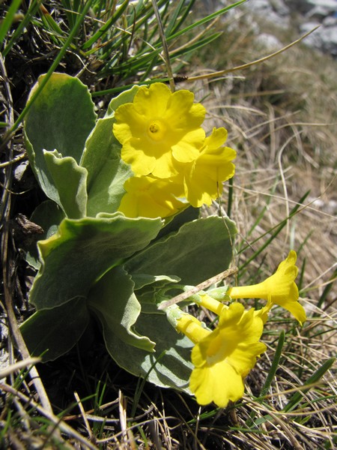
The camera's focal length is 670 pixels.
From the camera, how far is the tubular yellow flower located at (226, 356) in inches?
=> 7.0
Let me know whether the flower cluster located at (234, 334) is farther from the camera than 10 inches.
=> No.
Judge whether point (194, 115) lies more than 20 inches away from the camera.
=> No.
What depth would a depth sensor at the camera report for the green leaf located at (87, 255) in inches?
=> 7.4
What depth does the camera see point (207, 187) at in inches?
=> 7.8
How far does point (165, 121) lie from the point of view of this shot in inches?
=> 7.6
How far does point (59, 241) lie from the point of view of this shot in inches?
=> 6.9
